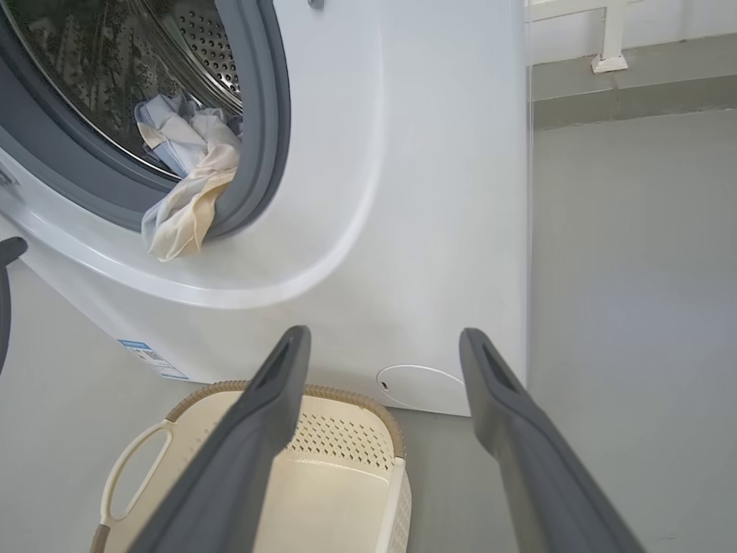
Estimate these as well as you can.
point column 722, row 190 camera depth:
57 cm
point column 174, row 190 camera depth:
32 cm
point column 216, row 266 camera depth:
37 cm
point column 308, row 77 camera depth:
21 cm
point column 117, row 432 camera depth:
59 cm
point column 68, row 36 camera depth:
39 cm
